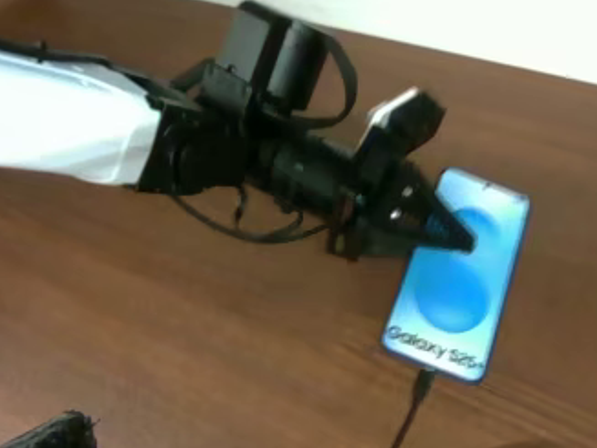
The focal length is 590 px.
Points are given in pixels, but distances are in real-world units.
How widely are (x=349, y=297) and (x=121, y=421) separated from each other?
220 mm

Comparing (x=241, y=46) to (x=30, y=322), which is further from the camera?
(x=30, y=322)

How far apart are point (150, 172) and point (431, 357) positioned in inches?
10.23

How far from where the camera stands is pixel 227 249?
2.014 feet

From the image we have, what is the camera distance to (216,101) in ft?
1.378

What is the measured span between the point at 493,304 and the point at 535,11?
34.9 centimetres

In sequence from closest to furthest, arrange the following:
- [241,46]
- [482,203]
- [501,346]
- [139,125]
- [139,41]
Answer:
[139,125] < [241,46] < [501,346] < [482,203] < [139,41]

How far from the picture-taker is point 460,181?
0.531 m

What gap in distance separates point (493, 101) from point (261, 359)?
1.280 feet

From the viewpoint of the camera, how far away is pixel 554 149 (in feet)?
1.978

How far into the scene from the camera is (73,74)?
329 millimetres

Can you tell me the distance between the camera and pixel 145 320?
581 mm

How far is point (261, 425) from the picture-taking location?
0.492 m

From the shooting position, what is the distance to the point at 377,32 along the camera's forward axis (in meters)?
0.780

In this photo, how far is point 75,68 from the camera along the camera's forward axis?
0.334 meters

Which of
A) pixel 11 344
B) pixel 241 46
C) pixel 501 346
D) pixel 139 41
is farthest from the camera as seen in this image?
pixel 139 41

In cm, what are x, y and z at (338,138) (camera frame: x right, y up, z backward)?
(4.8, 9.8, -68.0)

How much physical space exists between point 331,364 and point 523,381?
0.161 m

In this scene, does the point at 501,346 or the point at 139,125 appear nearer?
the point at 139,125

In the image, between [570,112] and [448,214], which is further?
[570,112]

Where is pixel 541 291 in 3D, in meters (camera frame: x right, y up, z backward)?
(0.218, -0.061, -0.506)

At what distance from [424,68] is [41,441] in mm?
704

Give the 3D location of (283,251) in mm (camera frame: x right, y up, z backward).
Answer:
(-12, -27, -597)
